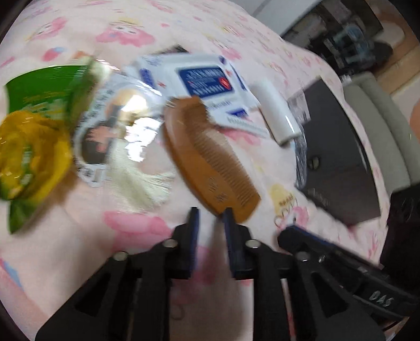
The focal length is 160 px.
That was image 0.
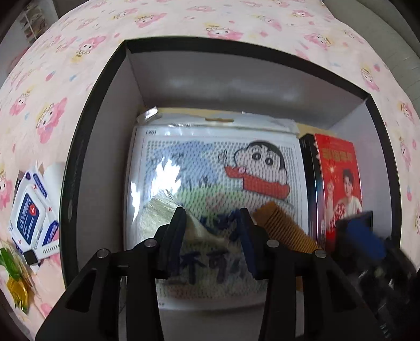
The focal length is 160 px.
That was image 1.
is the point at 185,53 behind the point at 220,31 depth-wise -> no
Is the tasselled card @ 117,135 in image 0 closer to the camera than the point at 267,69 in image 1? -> yes
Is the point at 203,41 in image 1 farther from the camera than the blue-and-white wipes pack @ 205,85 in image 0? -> no
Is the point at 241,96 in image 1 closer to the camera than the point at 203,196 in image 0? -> no
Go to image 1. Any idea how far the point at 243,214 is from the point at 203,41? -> about 17.1 centimeters
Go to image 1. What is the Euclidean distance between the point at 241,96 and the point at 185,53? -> about 9.7 centimeters
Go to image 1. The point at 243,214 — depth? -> about 11.1 centimeters
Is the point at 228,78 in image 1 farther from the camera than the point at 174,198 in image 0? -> yes
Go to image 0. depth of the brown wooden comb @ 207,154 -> about 13.2 centimeters
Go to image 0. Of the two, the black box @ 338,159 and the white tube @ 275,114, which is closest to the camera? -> the black box
